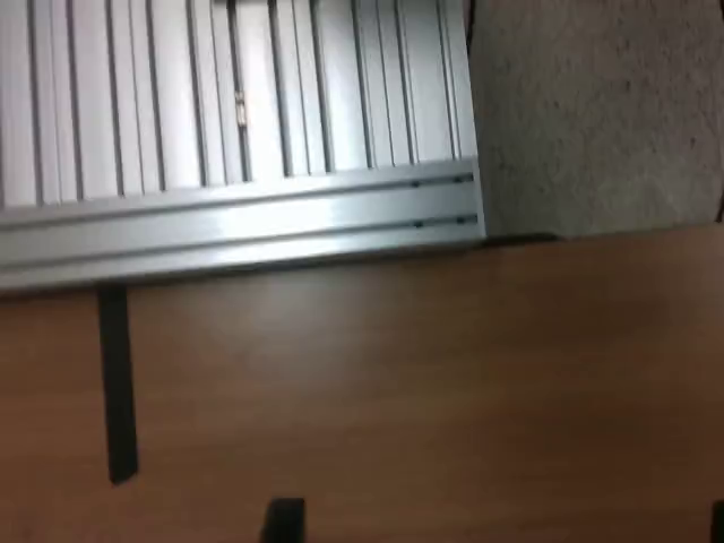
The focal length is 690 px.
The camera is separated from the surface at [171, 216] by 49.8cm.
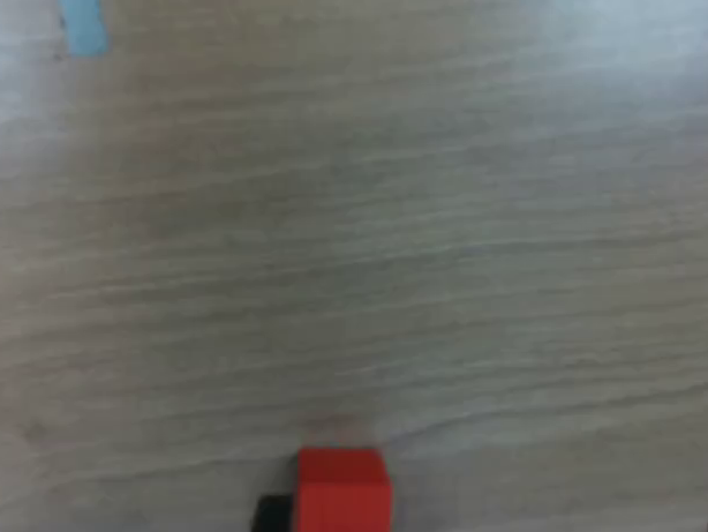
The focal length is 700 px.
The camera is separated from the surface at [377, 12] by 20.5cm.
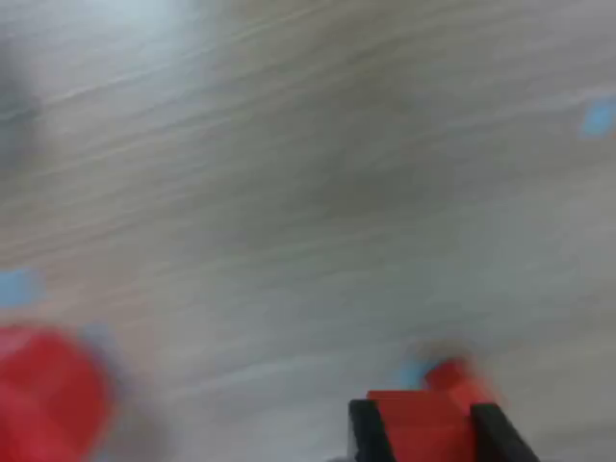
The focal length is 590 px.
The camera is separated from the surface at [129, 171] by 27.9cm.
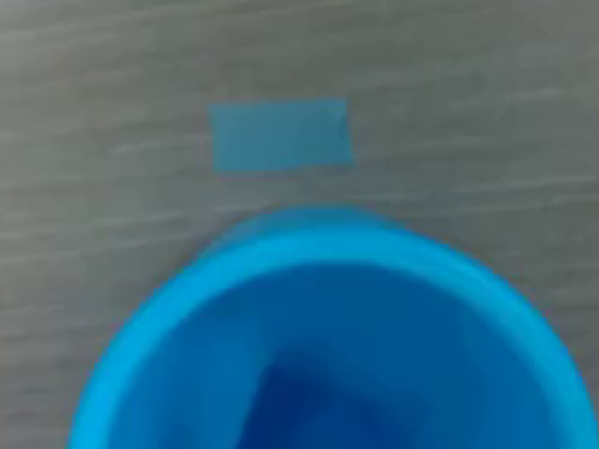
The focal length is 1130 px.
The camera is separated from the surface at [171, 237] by 27.8cm.
